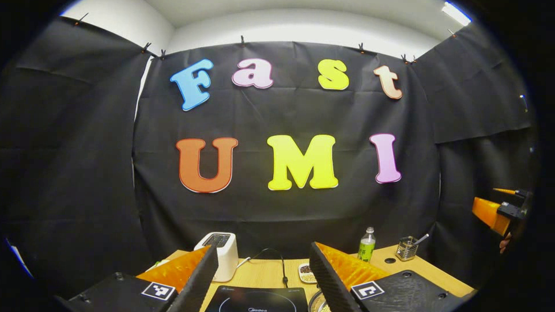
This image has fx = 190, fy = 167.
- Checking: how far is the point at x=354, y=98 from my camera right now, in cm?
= 94.6
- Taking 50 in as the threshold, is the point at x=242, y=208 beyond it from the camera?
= No.
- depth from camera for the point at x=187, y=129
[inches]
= 34.5
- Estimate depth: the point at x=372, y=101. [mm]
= 929
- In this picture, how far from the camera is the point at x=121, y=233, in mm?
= 586
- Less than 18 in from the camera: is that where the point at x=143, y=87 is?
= No.
